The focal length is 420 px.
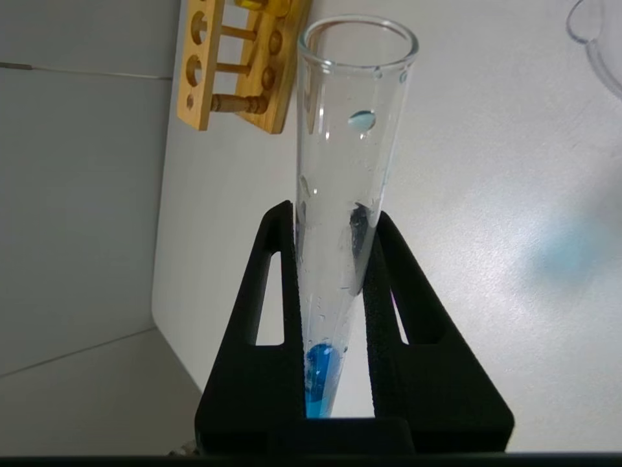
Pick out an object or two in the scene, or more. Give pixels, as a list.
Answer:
- clear test tube (344, 194)

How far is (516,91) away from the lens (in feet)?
0.77

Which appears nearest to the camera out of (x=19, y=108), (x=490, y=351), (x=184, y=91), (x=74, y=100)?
(x=490, y=351)

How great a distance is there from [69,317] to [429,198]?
54.8 centimetres

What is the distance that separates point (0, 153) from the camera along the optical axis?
433 millimetres

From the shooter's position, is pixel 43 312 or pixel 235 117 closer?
pixel 235 117

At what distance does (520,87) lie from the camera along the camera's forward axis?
0.23 meters

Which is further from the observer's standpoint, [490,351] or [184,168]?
[184,168]

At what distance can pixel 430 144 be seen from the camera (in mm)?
276

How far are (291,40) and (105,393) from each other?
66.9 cm

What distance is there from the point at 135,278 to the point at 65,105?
282mm

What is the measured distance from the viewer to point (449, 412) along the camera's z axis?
68 millimetres

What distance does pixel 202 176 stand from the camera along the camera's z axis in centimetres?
49.3

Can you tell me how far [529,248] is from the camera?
24.2 centimetres

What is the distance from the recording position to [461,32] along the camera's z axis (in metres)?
0.25

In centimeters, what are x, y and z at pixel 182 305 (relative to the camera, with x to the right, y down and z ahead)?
(-18.6, 10.3, 59.4)

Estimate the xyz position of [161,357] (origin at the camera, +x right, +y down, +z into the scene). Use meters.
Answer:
(-0.278, 0.229, 0.763)

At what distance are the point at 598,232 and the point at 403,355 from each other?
0.625ft
